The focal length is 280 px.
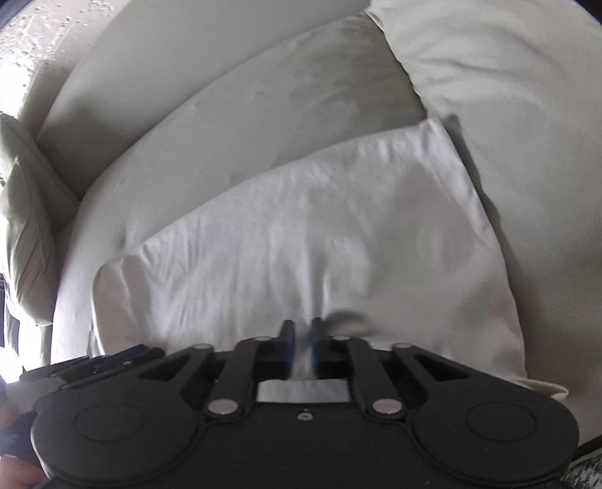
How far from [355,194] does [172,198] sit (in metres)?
0.22

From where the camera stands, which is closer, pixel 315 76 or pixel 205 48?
pixel 315 76

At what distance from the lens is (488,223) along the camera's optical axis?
0.13 metres

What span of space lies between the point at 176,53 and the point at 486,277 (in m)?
0.50

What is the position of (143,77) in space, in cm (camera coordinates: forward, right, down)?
(35.8, -29.5, -33.0)

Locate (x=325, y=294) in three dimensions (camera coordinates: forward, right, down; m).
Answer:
(0.165, 0.010, 0.020)

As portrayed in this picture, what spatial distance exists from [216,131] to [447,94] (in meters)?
0.25

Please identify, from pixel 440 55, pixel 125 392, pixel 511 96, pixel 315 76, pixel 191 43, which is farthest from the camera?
pixel 191 43

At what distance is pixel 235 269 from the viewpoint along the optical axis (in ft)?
0.68

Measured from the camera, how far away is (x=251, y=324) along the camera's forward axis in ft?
0.60

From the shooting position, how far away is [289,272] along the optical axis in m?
0.18

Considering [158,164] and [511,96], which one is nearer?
[511,96]

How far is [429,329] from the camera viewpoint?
13.2cm

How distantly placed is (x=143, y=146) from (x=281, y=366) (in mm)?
485

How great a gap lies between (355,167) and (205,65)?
355 millimetres

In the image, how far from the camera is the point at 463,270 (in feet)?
0.44

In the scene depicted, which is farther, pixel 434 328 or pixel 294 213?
pixel 294 213

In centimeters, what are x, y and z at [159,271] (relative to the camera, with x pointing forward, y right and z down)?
(25.7, -15.1, 1.0)

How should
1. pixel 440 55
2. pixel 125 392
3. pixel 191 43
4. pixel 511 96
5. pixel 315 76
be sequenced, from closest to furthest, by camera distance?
pixel 125 392 → pixel 511 96 → pixel 440 55 → pixel 315 76 → pixel 191 43

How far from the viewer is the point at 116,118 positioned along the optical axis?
0.42 meters

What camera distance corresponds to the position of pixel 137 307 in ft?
0.84

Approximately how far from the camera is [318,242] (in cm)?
18.1

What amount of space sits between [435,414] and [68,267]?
0.70 metres
